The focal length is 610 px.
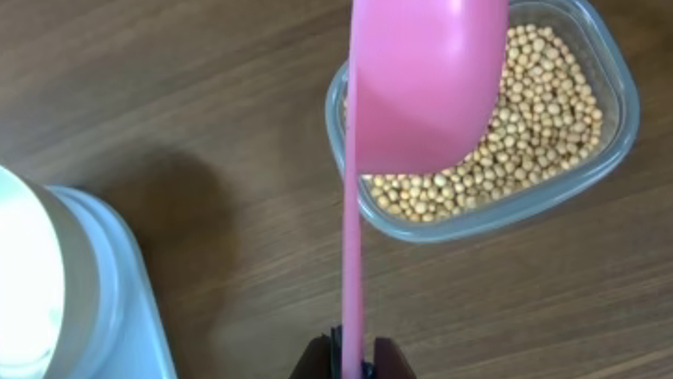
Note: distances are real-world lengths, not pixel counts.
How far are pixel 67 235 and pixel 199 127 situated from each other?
12.5 cm

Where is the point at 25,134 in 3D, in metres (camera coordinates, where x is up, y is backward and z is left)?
(0.043, -0.469, 0.240)

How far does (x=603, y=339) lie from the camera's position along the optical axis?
1.184 feet

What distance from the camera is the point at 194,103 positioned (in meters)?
0.44

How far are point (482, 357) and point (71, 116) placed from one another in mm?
343

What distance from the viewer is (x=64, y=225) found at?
1.143ft

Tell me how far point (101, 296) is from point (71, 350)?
0.164 feet

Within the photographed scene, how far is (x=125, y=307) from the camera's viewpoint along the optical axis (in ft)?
1.33

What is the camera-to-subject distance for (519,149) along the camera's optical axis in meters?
0.35

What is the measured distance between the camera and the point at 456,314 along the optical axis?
1.253ft

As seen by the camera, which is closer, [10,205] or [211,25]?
[10,205]

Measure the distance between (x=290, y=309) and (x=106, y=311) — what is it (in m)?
0.12

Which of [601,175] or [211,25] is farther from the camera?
[211,25]

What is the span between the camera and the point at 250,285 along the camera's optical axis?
414 millimetres

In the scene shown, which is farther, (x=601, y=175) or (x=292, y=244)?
(x=292, y=244)

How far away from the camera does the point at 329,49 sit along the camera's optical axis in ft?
1.38

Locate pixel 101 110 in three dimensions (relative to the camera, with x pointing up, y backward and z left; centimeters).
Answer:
(6.0, -45.6, 17.7)

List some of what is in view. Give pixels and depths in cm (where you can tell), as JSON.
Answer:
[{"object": "beans", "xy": [538, 117], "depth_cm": 35.1}, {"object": "scale", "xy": [138, 342], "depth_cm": 40.3}, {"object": "clear tub", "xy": [612, 54]}, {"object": "pink scoop", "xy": [428, 17]}]
